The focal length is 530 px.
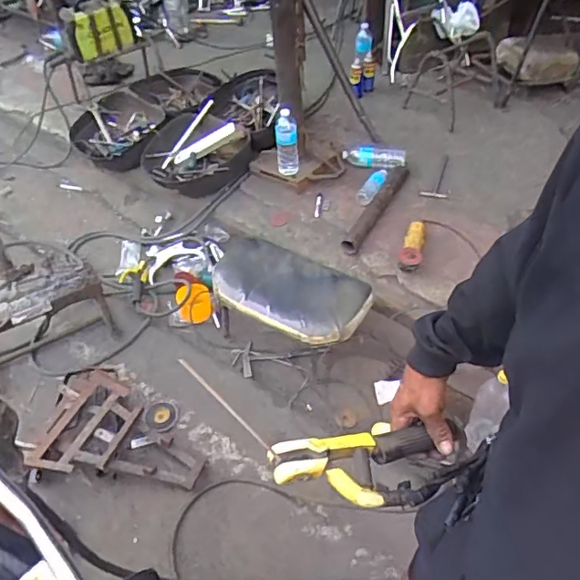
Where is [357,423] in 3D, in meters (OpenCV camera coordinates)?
(0.202, 0.402, 1.599)

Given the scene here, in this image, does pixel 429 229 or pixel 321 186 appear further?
pixel 321 186

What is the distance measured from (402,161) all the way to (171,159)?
0.985 metres

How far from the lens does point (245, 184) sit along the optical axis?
87.32 inches

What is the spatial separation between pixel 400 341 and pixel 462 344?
121.6cm

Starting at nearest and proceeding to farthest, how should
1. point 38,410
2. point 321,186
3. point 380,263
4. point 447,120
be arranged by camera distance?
point 38,410 < point 380,263 < point 321,186 < point 447,120

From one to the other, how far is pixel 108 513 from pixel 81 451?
0.174m

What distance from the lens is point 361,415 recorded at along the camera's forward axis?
162.4 cm

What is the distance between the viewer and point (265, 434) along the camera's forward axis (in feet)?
5.017

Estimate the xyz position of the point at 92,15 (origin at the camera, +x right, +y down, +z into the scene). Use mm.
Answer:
(-890, -1235, 2397)

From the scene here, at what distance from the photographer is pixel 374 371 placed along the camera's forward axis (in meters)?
1.750

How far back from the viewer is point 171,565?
1.293m

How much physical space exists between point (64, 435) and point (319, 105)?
6.361ft

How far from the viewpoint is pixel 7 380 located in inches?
64.89

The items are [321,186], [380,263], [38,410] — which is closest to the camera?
[38,410]

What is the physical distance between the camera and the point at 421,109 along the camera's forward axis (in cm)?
258.5

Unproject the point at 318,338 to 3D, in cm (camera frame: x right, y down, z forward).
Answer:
(8.1, 13.7, 149.4)

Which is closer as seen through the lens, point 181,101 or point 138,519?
point 138,519

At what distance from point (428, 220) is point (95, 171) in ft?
5.291

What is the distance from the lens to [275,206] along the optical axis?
2.128 m

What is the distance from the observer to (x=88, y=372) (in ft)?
5.381

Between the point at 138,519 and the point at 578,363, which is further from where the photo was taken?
the point at 138,519

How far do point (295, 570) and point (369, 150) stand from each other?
1725 millimetres
